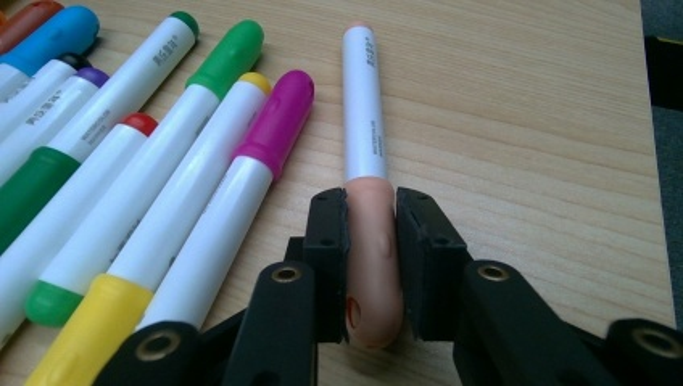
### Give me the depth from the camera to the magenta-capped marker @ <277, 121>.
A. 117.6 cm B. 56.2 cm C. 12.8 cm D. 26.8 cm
C

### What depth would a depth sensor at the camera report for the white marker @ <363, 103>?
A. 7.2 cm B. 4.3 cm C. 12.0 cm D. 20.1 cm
C

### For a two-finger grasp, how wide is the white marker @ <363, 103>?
1.3 cm.

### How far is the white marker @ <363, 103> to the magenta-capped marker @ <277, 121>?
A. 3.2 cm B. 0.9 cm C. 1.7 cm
A

